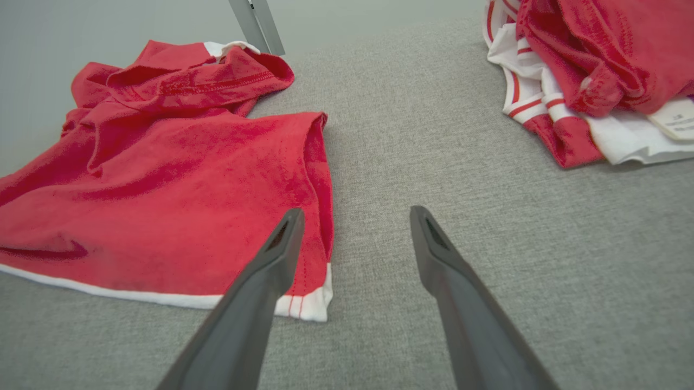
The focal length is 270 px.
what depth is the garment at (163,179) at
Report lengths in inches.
About 7.1 inches.
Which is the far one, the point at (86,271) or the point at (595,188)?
The point at (86,271).
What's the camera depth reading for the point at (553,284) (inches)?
About 4.3 inches.
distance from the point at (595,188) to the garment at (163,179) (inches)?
About 10.0 inches.
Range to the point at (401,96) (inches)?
About 8.2 inches.
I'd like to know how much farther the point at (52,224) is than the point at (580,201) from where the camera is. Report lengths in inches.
About 1.5 inches.
